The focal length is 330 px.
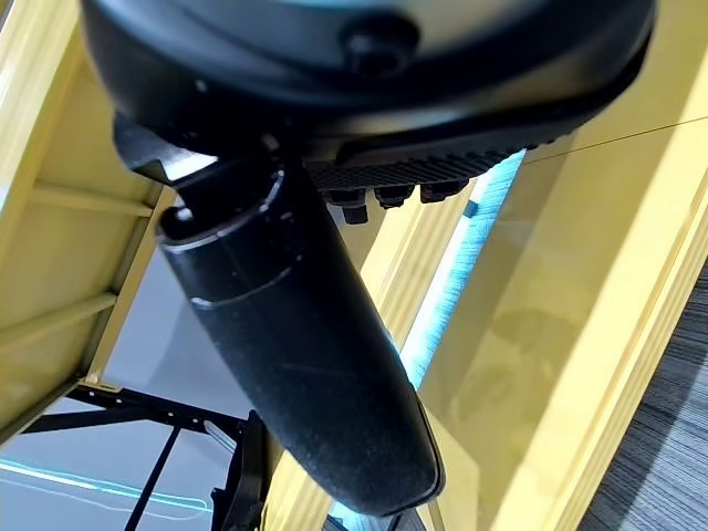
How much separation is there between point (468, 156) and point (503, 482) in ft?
2.15

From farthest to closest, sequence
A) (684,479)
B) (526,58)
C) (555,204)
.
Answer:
(555,204)
(684,479)
(526,58)

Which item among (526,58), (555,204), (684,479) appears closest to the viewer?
(526,58)

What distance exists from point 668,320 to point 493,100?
0.57 metres

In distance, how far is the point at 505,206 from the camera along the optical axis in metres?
0.84

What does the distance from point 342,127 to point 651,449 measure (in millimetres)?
773

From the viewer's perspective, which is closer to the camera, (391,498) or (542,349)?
(391,498)

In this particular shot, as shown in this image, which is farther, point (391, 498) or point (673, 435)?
point (673, 435)

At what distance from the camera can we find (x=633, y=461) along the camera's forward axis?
56.8cm

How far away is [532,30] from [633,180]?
672mm

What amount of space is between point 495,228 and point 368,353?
85.8 cm

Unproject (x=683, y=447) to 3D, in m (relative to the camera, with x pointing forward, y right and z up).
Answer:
(0.518, 0.519, -0.277)

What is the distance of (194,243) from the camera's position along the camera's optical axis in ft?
0.19

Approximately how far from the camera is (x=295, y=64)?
55 mm

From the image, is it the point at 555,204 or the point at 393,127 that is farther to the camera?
the point at 555,204

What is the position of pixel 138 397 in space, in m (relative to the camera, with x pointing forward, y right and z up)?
(0.790, -0.512, -0.296)

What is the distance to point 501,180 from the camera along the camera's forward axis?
2.933 ft

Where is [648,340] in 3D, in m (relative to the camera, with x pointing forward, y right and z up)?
(0.454, 0.400, -0.092)

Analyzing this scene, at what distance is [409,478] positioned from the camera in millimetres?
77

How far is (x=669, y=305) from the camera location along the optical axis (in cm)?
45.4

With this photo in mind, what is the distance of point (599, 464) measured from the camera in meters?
0.46

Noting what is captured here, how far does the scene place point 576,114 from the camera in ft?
0.24
